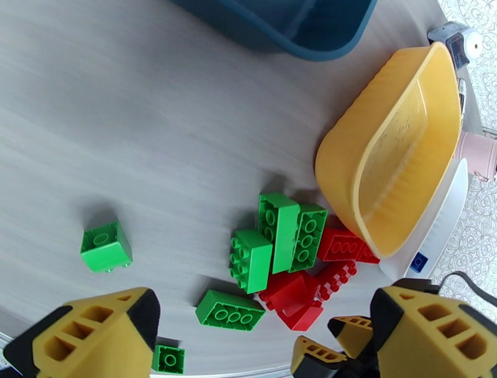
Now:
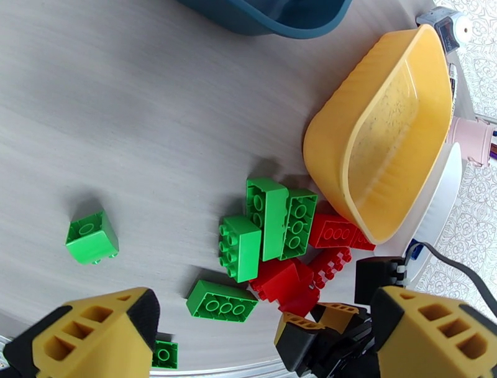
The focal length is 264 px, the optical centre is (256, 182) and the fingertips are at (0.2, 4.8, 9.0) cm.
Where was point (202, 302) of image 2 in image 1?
[212, 311]
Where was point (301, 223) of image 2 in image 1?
[311, 237]
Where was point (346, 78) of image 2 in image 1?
[358, 95]
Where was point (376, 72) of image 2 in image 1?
[388, 91]
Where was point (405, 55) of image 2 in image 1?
[418, 74]
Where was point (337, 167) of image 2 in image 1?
[348, 185]
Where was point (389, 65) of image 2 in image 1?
[402, 85]
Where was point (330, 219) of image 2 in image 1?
[338, 234]
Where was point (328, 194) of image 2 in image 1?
[338, 209]
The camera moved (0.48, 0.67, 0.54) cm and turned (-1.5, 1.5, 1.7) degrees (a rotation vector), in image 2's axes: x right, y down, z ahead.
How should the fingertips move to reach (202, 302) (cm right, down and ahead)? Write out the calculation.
Match in image 1: (212, 311)
Lens distortion: small
Corrected for the turn = (212, 311) rotated by (1.5, -1.5, -1.7) degrees = (209, 304)
Disparity in x = 209 − 202 = 7 px, too small to triangulate
Depth ≈ 21.3 cm
Right of the camera ≈ -4.8 cm
Down from the camera ≈ 10.7 cm
Offset = (right, down, depth) − fingertips = (-4.8, 10.7, 21.3) − (0.2, 4.8, 9.0) = (-5.0, 5.9, 12.3) cm
Would the fingertips close on that exact spot? no
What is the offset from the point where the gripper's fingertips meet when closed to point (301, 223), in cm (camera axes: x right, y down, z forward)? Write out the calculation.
Match in image 1: (311, 237)
Lens distortion: small
Corrected for the turn = (311, 237) rotated by (1.5, -1.5, -1.7) degrees = (305, 228)
Disparity in y = 228 − 223 = 5 px, too small to triangulate
Depth ≈ 23.8 cm
Right of the camera = (x − centre x) × depth ÷ focal length = (301 − 256) × 23.8 ÷ 264 = 4.1 cm
Down from the camera = (y − centre y) × depth ÷ focal length = (223 − 182) × 23.8 ÷ 264 = 3.7 cm
Offset = (right, down, depth) − fingertips = (4.1, 3.7, 23.8) − (0.2, 4.8, 9.0) = (3.9, -1.1, 14.8) cm
Would the fingertips close on that exact spot? no
